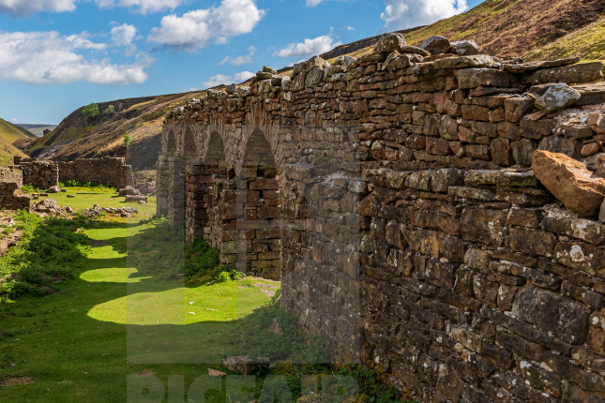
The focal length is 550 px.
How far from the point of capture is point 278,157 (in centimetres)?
1107

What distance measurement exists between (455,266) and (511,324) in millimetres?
884

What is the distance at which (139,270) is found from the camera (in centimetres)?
1487

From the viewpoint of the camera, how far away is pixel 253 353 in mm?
8439

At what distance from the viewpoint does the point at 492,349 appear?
495 centimetres

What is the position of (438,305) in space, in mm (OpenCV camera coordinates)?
(1362, 1068, 5762)

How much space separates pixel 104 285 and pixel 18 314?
291 centimetres

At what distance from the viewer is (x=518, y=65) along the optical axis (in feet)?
18.0

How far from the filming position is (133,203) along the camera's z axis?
29.2 metres

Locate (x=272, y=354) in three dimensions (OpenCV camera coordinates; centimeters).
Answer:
(-47, 237, 844)

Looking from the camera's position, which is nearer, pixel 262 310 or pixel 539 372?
pixel 539 372

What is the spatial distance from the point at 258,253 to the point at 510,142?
979 cm

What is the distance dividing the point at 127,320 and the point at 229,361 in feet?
10.9

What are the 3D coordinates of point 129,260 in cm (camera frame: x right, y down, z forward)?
(-518, 175, 1608)

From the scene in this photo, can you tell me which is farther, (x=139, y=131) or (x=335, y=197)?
(x=139, y=131)

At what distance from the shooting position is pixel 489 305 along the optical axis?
199 inches

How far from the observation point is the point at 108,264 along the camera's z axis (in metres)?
15.4

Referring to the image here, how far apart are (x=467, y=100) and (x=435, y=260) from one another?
5.26ft

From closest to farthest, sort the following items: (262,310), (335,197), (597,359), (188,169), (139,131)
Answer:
(597,359) < (335,197) < (262,310) < (188,169) < (139,131)

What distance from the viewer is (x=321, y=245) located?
27.9ft

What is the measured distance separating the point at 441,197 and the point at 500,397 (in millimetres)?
1984

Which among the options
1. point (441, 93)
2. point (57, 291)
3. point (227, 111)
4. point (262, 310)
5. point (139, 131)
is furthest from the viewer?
point (139, 131)

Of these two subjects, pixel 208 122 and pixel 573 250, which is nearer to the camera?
pixel 573 250
